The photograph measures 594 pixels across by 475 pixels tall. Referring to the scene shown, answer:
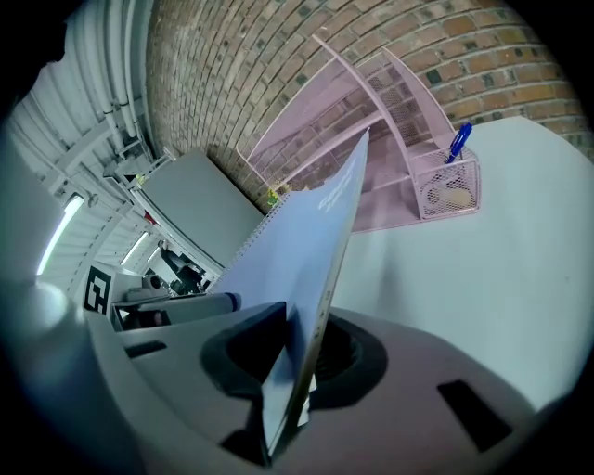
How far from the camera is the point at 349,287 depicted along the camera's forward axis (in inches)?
8.03

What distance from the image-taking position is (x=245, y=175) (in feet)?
2.961

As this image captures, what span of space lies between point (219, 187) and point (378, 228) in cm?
98.7

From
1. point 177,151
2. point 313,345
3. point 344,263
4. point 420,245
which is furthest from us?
point 177,151

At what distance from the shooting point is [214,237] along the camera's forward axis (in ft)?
2.703

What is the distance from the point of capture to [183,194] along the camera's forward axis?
720 millimetres

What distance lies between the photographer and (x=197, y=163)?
2.562 feet

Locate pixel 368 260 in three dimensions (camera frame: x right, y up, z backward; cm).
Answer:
(11.6, -4.0, -21.0)

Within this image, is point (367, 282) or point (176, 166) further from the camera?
point (176, 166)

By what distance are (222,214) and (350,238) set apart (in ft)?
2.833

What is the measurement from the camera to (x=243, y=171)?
34.32 inches

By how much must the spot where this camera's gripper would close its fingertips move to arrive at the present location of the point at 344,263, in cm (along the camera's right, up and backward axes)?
(9.4, 0.2, -13.5)

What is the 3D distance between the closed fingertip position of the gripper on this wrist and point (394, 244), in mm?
184

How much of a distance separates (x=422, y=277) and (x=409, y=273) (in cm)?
1.8

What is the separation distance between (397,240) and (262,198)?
95.7 centimetres

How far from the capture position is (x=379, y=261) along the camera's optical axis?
194 mm

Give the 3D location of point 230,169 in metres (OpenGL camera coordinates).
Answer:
(-0.484, 0.489, -0.923)

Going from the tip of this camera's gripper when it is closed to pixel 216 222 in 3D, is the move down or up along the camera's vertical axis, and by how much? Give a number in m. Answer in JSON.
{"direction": "up", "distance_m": 0.140}

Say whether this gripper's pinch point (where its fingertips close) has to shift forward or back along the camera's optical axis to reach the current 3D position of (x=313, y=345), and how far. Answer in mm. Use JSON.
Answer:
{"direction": "back", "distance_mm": 29}

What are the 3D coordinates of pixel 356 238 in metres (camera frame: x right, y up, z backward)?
(0.117, -0.007, -0.258)

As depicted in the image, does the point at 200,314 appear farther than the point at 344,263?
No

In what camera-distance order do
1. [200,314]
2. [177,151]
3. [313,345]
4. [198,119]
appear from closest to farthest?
[313,345] < [200,314] < [198,119] < [177,151]

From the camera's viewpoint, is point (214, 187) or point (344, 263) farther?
point (214, 187)

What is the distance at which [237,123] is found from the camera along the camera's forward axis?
596 mm

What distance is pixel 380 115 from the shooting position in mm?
104

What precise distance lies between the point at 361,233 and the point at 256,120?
0.690 meters

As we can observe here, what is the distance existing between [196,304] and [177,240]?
84.4 centimetres
